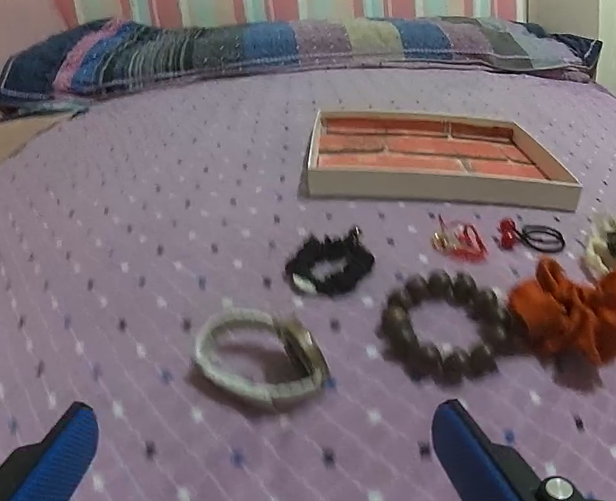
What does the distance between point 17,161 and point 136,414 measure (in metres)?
0.80

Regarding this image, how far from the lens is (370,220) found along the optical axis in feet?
1.32

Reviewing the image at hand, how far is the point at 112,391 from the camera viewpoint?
23.4 centimetres

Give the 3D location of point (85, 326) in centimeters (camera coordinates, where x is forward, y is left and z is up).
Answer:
(28.5, 17.6, -5.9)

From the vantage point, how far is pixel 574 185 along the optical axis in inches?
15.85

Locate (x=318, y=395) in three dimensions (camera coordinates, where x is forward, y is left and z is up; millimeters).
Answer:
(234, -8, -87)

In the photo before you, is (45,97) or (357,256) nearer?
(357,256)

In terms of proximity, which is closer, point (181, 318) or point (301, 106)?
point (181, 318)

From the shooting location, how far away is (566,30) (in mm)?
1277

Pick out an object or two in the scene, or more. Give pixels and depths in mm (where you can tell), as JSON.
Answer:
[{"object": "orange scrunchie", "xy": [574, 312], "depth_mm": 225}, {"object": "bedspread", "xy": [64, 259], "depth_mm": 370}, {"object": "pale bangle", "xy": [258, 361]}, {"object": "black scrunchie", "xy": [330, 263], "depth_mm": 345}]

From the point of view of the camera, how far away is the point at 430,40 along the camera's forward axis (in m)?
1.15

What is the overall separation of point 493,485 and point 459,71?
1315mm

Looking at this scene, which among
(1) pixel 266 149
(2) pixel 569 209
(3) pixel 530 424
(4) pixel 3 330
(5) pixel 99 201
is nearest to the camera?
(3) pixel 530 424

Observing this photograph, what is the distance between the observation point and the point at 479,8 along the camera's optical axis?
5.203 ft

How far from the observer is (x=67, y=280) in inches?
13.25

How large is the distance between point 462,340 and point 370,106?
598 mm

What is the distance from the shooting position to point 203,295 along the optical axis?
315 millimetres

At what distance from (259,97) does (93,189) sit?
0.49 m
